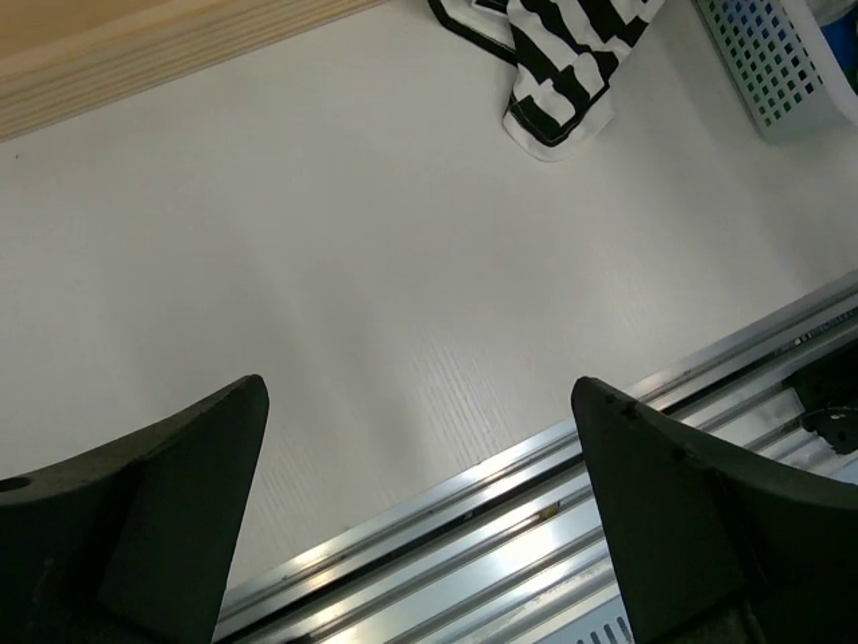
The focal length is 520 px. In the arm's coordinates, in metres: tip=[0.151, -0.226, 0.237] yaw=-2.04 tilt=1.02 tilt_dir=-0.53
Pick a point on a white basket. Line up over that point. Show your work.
White basket: pixel (794, 86)
Spot straight below the gripper: (392, 400)
Offset right in the image: about 0.278 m
Offset up in the image: about 0.226 m
Image right, in the arm's axes = (cos(yaw), sin(yaw)) = (cos(-2.04), sin(-2.04)) = (-0.452, -0.892)
Image up, in the arm's axes = (-sin(yaw), cos(yaw)) = (0.892, -0.452)
Move = offset right * image right + offset up * image up = 0.278 * (-0.452, -0.892) + 0.226 * (0.892, -0.452) = (0.076, -0.350) m
New position = tip + move = (0.151, -0.226) + (0.076, -0.350) = (0.227, -0.576) m
Length of the move = sqrt(0.076^2 + (-0.350)^2) = 0.358 m
Lined up before the move (within 0.02 m)? 0.358 >= 0.02, so no
